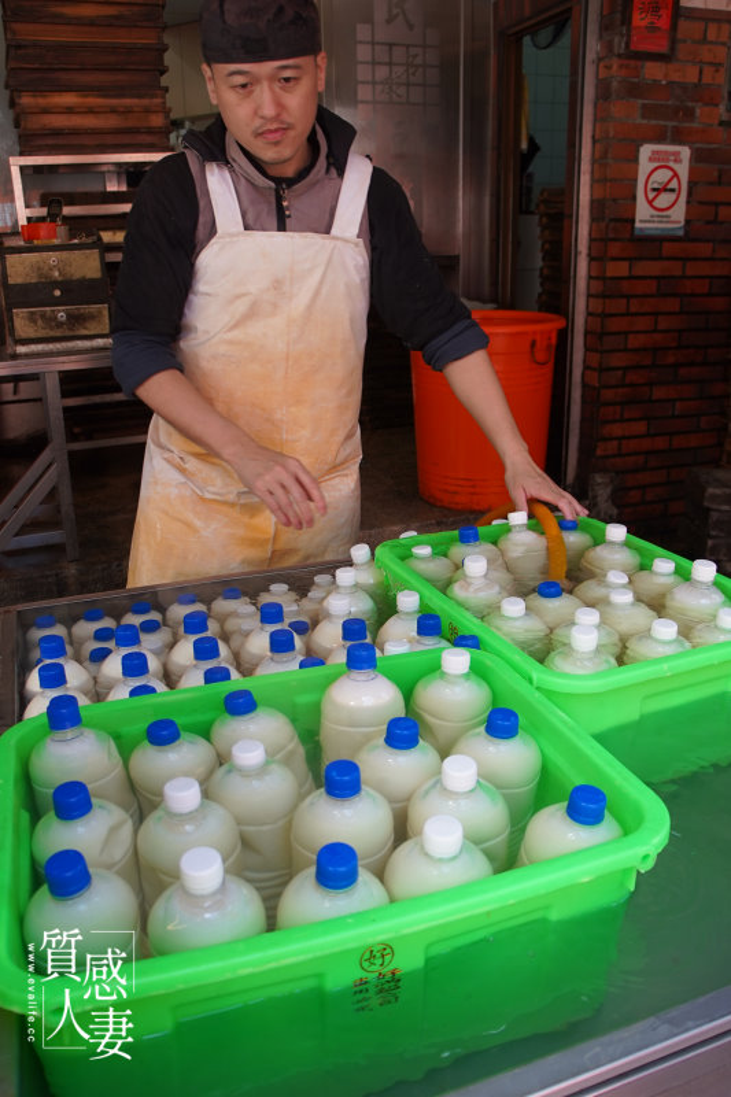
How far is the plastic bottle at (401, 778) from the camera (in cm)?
106.1
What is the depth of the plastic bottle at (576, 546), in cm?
191.7
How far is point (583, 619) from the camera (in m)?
1.458
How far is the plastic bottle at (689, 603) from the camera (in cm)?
157.4
